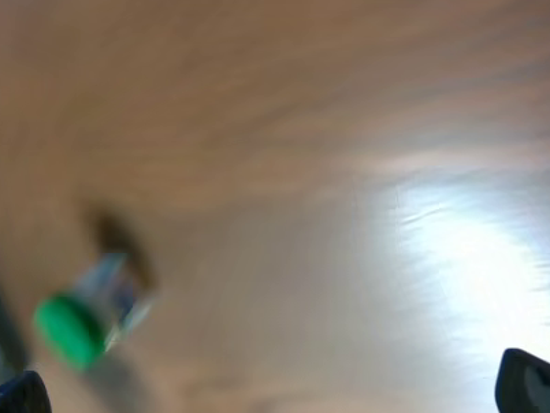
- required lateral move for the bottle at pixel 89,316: Left.
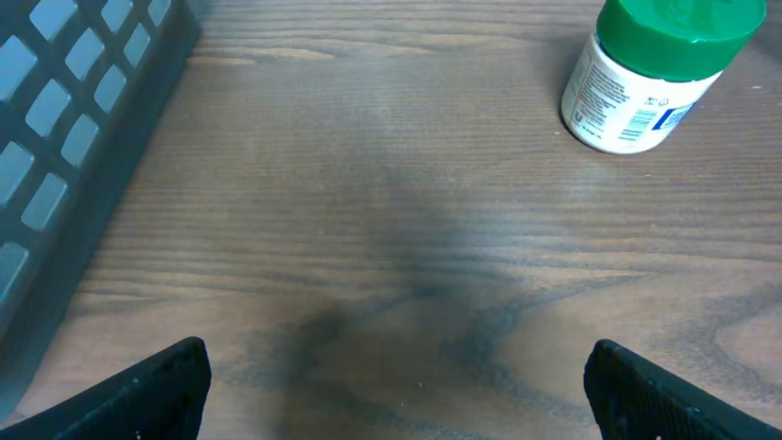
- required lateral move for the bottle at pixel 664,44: Right.
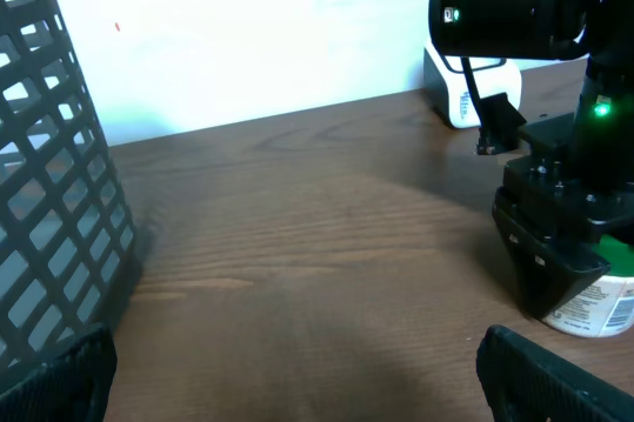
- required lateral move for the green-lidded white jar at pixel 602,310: Right.
